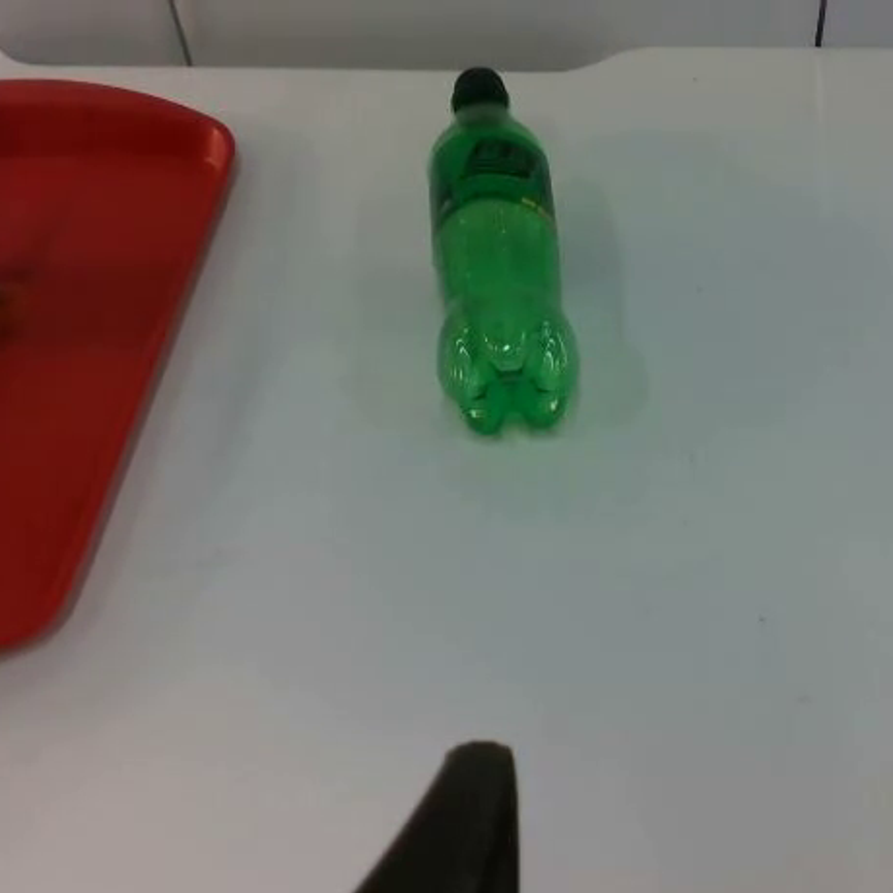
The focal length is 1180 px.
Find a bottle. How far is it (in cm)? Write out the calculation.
Pixel: (505, 338)
Opposite edges: (435, 252), (557, 246)
Span in the image = sqrt((557 - 435)^2 + (252 - 246)^2) = 122 px
Actual span: about 5.6 cm
Depth = focal length * actual span / span in the image = 1180 * 5.6 / 122 = 54.2 cm
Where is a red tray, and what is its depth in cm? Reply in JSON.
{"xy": [88, 185], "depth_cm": 65.3}
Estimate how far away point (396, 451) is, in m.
0.522
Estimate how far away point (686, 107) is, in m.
0.687
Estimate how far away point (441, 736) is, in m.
0.431
